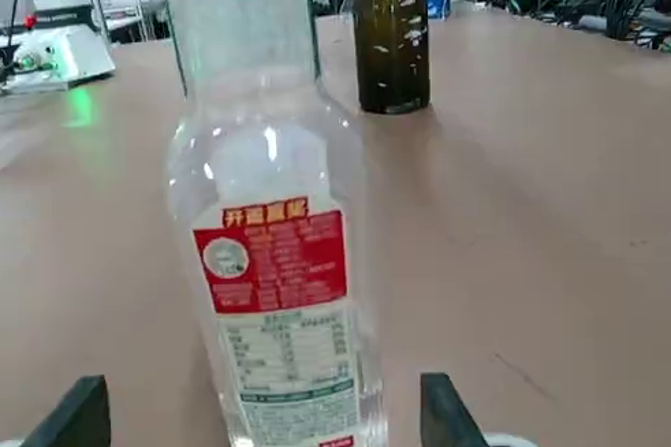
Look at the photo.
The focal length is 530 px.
Measured from the fingertips in the gripper frame, the drink at (264, 155) lies 0.0 cm left, 6.5 cm up and 0.8 cm back.
